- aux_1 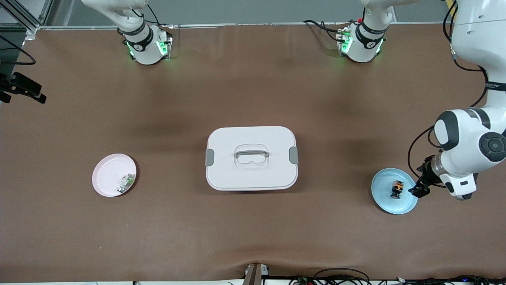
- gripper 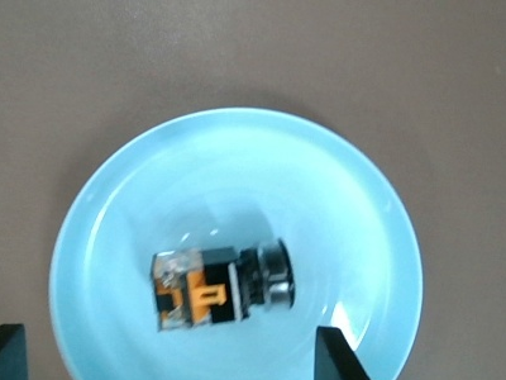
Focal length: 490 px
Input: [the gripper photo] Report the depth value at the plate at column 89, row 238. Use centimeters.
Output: Maybe 24.7 centimeters.
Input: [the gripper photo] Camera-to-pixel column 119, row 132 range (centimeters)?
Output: The camera is 25.1 centimeters from pixel column 119, row 132.
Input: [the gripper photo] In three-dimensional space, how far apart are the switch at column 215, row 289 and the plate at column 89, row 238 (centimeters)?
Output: Looks like 7.2 centimeters.
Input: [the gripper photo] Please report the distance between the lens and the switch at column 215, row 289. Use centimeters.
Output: 23.3 centimeters from the camera.
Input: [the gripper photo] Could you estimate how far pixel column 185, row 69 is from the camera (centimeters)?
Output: Close to 25.1 centimeters.
